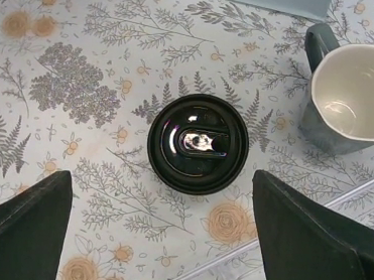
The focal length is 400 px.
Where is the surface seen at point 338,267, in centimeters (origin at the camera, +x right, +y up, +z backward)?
(2.9, -2.5, -7.9)

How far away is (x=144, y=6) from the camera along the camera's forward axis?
1.600 ft

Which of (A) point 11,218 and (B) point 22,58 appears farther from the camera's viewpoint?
(B) point 22,58

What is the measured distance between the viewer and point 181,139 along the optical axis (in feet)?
1.116

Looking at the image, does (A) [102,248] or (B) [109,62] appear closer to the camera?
(A) [102,248]

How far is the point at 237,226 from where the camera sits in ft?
1.390

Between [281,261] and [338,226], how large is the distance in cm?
2.8

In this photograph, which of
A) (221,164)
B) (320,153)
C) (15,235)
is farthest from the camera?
(320,153)

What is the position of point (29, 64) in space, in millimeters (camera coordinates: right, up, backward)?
(-200, 96, -490)

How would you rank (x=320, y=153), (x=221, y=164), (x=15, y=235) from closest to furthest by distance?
(x=15, y=235)
(x=221, y=164)
(x=320, y=153)

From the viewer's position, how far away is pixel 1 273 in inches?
3.39

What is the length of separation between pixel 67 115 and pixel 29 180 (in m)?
0.090

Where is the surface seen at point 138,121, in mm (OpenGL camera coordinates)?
(-57, 22, -459)

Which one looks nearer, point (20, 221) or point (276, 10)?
point (20, 221)

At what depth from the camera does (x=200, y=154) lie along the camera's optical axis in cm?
33.5

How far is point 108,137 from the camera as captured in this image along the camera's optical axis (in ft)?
1.507

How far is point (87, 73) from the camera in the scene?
1.570 ft

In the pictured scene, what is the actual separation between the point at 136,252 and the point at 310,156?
21.3 centimetres

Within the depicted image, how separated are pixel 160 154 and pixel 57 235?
21.2 cm

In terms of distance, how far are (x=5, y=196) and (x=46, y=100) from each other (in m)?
0.125

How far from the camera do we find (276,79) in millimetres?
450

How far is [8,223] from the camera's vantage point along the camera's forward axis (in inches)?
3.61

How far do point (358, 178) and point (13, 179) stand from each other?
0.386 metres
